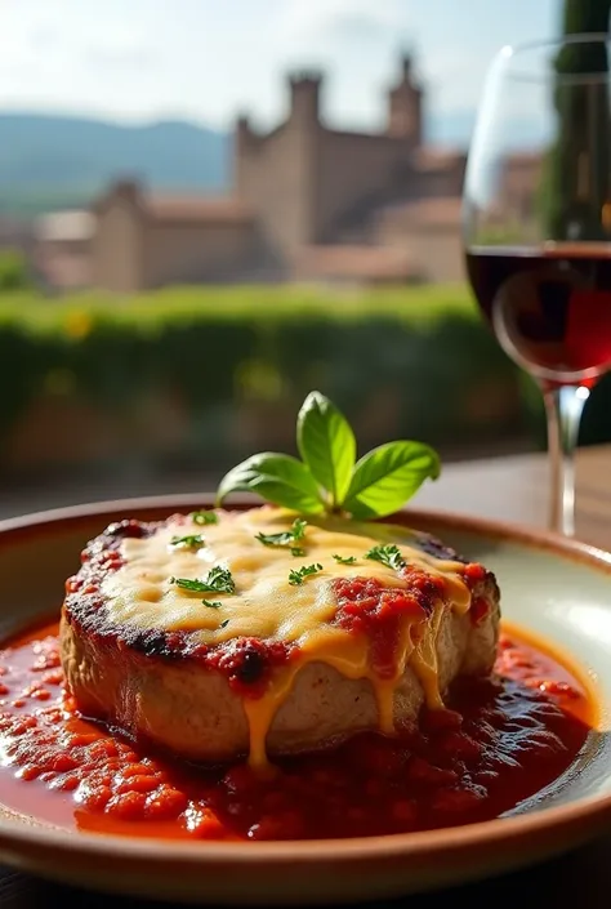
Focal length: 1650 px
[request] Judging by the image, how wide do you think the wine glass stem near (563,451) is? Answer in inches. Just the number.
[reply] 0.4
